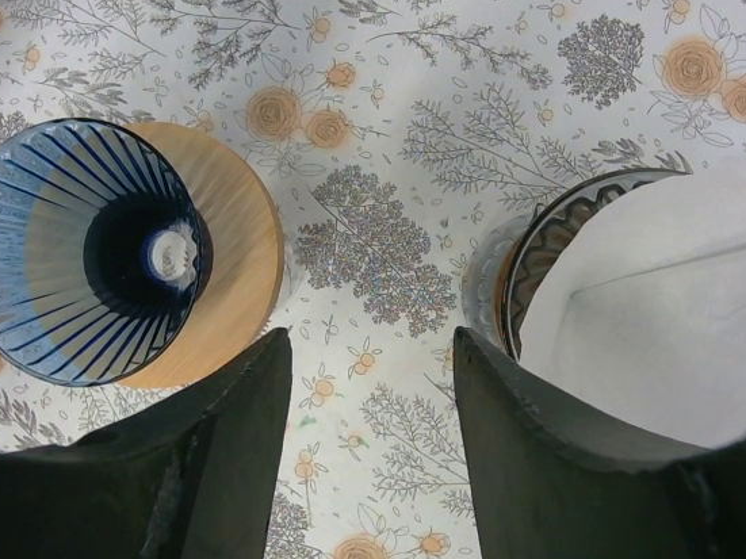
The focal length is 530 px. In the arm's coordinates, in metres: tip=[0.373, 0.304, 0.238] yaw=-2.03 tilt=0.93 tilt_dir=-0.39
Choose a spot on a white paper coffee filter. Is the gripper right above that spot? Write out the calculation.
White paper coffee filter: pixel (665, 318)
Where the gripper would land: (403, 320)
Offset right in the image ≈ 0.100 m
Offset up in the image ≈ 0.005 m
Image right, in the arm's axes = (cos(yaw), sin(yaw)) = (cos(-2.03), sin(-2.03)) = (-0.443, -0.896)
Image up, in the arm's axes = (-sin(yaw), cos(yaw)) = (0.896, -0.443)
Move = offset right × image right + offset up × image up = 0.100 × (-0.443, -0.896) + 0.005 × (0.896, -0.443) = (-0.040, -0.092) m
New position = tip + move = (0.373, 0.304) + (-0.040, -0.092) = (0.333, 0.212) m
Length of the move = √((-0.040)² + (-0.092)²) = 0.100 m
Lined up (within 0.02 m)? 0.100 ≥ 0.02, so no
